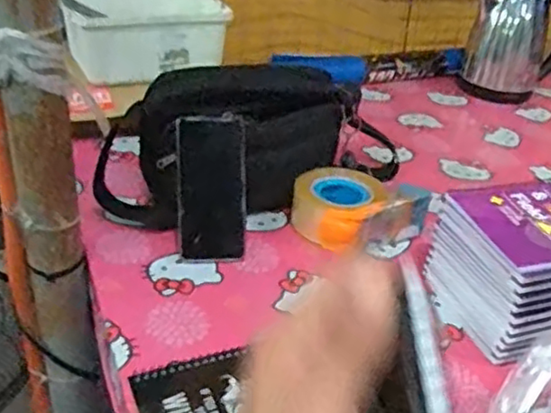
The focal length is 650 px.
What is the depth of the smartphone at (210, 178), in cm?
75.8
